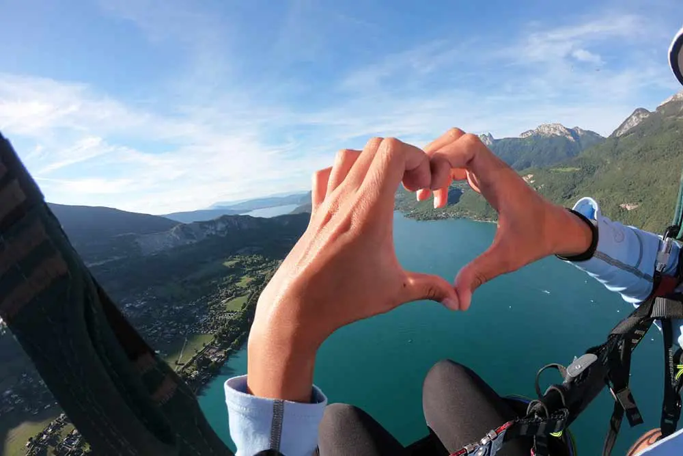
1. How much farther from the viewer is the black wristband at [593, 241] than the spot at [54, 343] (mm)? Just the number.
280
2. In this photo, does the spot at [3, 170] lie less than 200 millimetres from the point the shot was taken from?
no
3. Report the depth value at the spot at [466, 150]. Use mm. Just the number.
454
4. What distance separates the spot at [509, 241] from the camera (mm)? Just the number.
457
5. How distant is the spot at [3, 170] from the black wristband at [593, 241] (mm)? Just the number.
599
